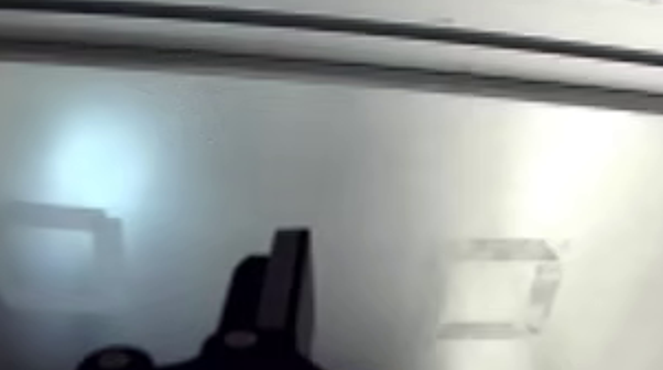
1. Give the 3D distance separating the spot at pixel (x=461, y=126) and the spot at pixel (x=448, y=294). A rough figure will do. Tell me briefly.
Approximately 139 mm.
2. Which is farther out, the spot at pixel (x=448, y=294) or the spot at pixel (x=170, y=27)? Answer in a sentence.
That would be the spot at pixel (x=448, y=294).
3. The spot at pixel (x=170, y=27) is how far from the spot at pixel (x=300, y=71)? A rough figure will do. Tell me briefly.
approx 77 mm
